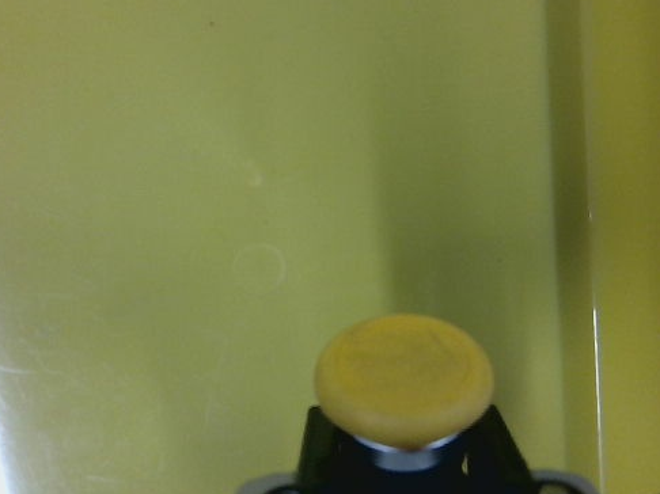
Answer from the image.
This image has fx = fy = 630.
Query: Say how far the tool tip is from the yellow button. In mm, please. Tell me briefly.
Result: The separation between the fingertips and the yellow button measures 32 millimetres.
